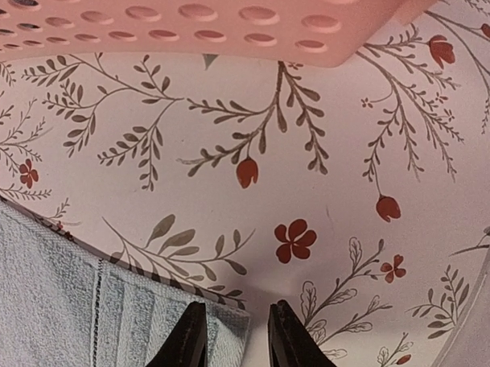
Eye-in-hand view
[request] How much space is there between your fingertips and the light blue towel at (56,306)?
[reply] about 98 millimetres
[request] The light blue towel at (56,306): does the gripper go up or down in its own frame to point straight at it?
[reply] down
